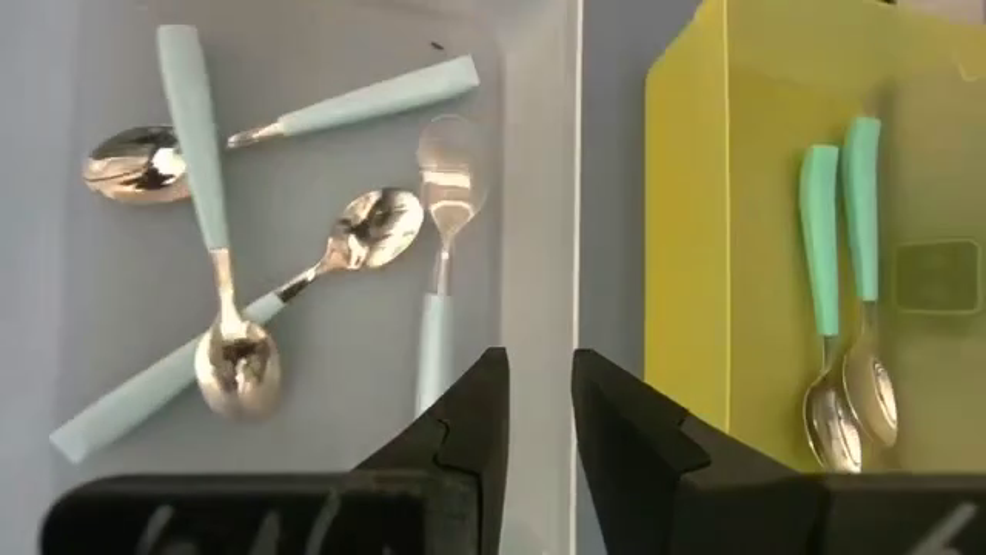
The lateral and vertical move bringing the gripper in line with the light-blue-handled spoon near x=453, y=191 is 31 mm to the left and 16 mm up.
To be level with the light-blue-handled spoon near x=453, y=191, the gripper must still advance 134 mm.
